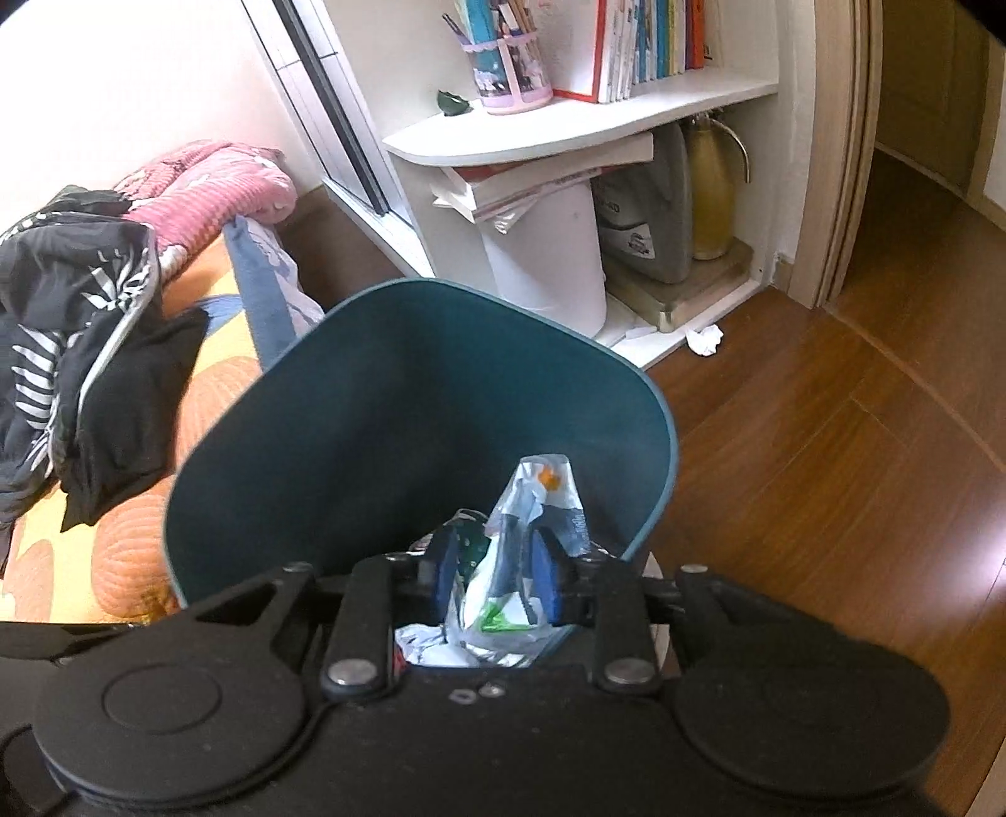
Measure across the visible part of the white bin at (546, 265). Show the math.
True span: about 17.0 cm
Edge pixels: (497, 286), (600, 255)
Span in pixels = sqrt((600 - 497)^2 + (286 - 255)^2) = 108 px
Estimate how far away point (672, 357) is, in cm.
73.5
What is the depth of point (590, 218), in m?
0.62
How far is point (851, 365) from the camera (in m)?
0.64
